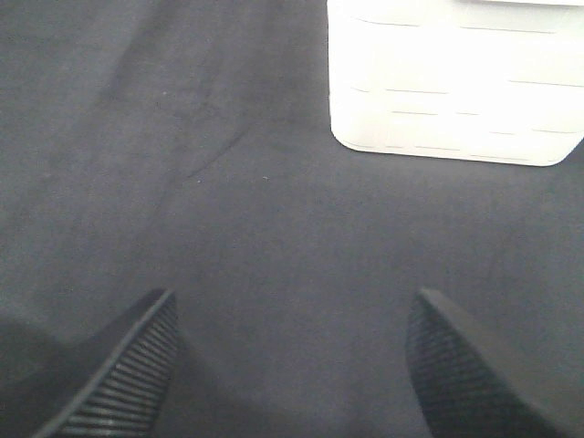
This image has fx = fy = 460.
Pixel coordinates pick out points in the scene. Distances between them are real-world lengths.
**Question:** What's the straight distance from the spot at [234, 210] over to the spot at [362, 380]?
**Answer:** 0.166 m.

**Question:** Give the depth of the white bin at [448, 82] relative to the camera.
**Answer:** 0.329 m.

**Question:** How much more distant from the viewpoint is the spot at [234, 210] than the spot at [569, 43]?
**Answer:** 0.095 m.

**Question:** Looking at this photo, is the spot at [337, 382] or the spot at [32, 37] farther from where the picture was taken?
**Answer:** The spot at [32, 37].

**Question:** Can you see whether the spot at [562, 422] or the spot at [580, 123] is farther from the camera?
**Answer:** The spot at [580, 123].

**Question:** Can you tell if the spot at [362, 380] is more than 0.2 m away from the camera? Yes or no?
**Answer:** Yes.

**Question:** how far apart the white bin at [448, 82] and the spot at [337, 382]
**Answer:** 0.223 m.

